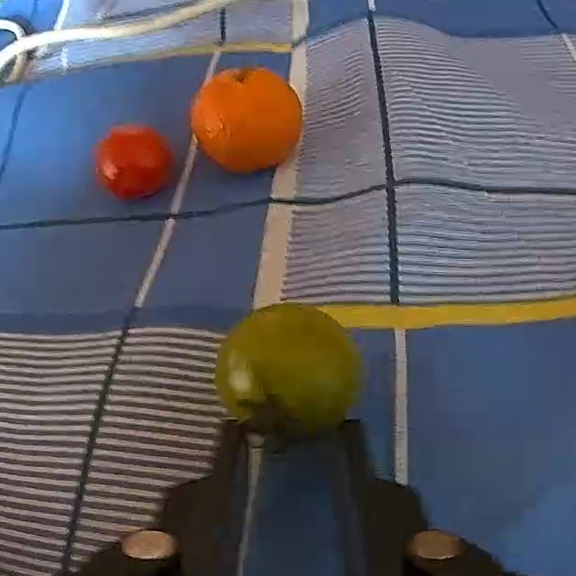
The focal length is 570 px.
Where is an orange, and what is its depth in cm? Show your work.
Position in the image: (247, 111)
Edges: (190, 120), (301, 120)
Size in the image = 301 - 190 = 111 px
Actual size ~ 3.9 cm
Depth = focal length * actual size / size in the image = 570 * 3.9 / 111 = 20.0 cm
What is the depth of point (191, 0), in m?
0.284
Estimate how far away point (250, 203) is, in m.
0.192
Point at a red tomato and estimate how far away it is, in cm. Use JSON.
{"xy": [130, 157], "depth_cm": 19.2}
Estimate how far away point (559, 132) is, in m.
0.187
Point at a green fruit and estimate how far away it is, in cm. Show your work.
Position in the image: (288, 367)
Edges: (217, 359), (362, 374)
Size in the image = sqrt((362 - 217)**2 + (374 - 359)**2) = 146 px
Actual size ~ 3.1 cm
Depth = focal length * actual size / size in the image = 570 * 3.1 / 146 = 12.1 cm
